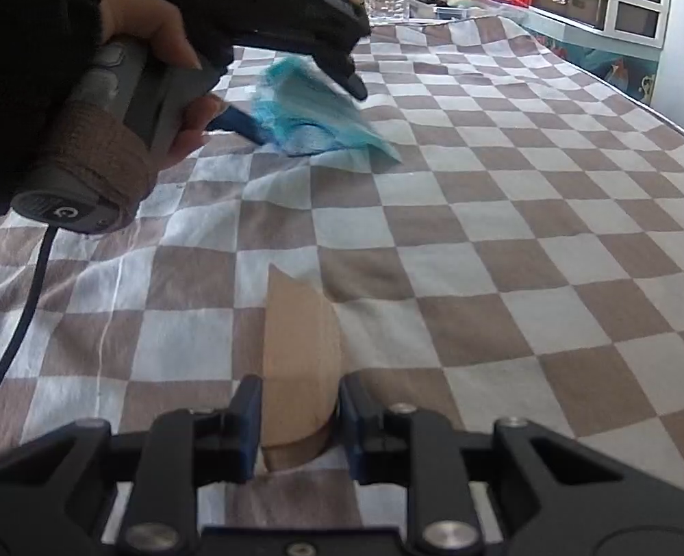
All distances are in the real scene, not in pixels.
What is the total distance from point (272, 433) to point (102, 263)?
0.15m

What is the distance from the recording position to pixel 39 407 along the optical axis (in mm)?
153

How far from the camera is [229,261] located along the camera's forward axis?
0.742ft

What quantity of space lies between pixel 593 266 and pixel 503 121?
0.659 feet

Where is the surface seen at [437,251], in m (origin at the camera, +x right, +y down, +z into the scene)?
(0.045, -0.012, 0.238)

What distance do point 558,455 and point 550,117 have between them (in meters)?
0.40

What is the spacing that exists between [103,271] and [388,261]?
0.13 metres

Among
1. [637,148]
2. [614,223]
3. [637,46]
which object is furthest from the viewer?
[637,46]

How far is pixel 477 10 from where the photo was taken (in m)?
1.12

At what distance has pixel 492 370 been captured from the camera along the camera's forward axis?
178 millimetres

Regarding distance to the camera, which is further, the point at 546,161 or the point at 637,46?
the point at 637,46

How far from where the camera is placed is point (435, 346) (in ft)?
0.62

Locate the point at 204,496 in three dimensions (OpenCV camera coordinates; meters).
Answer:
(-0.038, 0.063, 0.133)

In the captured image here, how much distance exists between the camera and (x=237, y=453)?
0.09 metres

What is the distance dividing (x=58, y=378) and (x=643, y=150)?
0.43 metres

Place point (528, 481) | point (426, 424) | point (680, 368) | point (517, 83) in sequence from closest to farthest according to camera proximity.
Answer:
point (528, 481), point (426, 424), point (680, 368), point (517, 83)

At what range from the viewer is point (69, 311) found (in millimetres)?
194

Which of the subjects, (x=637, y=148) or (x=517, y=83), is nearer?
(x=637, y=148)

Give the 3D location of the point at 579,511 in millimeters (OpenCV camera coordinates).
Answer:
(33, 32, 59)

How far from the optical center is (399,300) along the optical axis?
0.685 feet

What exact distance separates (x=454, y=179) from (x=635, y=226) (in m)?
0.12

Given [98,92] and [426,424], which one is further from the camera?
[98,92]

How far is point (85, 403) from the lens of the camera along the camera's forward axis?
157mm
